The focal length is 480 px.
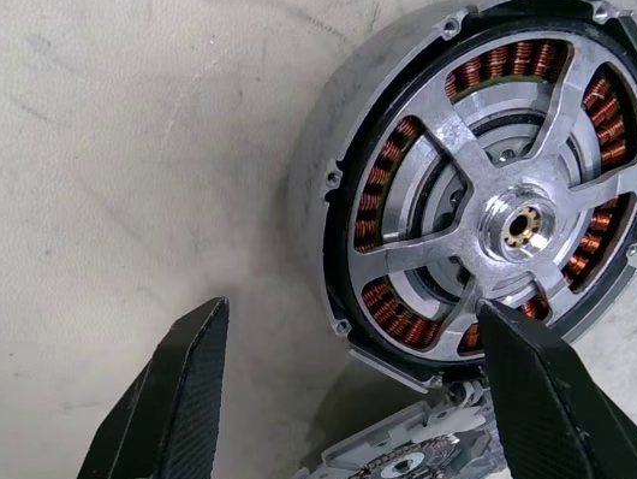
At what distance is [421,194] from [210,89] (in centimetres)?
4.9

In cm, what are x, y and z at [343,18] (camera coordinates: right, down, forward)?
(0.5, -4.7, 10.2)

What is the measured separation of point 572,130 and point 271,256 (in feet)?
0.238

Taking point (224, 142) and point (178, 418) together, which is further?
point (224, 142)

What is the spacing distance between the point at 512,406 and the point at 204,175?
0.077 metres

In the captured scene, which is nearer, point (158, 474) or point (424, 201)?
point (158, 474)

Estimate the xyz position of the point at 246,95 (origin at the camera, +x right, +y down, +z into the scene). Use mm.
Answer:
(-15, -31, 100)

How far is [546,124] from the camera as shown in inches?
3.90

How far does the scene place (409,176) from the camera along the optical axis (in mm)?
98

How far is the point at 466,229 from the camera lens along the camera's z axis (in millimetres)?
102

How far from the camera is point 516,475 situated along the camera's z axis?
0.084m

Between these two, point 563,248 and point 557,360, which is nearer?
point 557,360

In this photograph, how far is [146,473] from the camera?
60 mm

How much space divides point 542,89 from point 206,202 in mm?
75

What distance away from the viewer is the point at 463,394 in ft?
0.385

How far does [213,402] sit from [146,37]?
0.071 metres

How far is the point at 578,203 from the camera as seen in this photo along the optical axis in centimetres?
10.7

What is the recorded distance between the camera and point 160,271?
0.108 meters

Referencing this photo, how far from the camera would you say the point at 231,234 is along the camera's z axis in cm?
11.0

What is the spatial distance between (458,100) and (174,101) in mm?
57

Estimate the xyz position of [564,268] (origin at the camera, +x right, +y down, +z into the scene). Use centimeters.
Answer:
(6.1, 0.7, 11.9)
